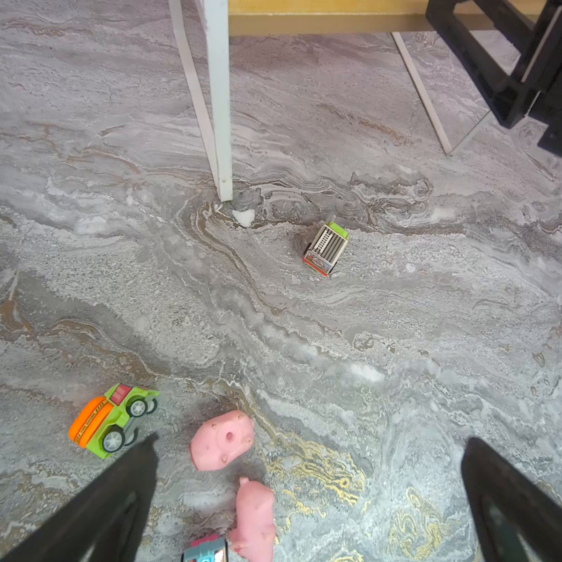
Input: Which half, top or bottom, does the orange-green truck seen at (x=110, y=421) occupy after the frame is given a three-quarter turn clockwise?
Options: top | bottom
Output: bottom
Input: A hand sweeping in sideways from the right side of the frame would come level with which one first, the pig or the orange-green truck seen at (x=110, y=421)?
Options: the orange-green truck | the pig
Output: the pig
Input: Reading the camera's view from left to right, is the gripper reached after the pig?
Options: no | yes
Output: yes
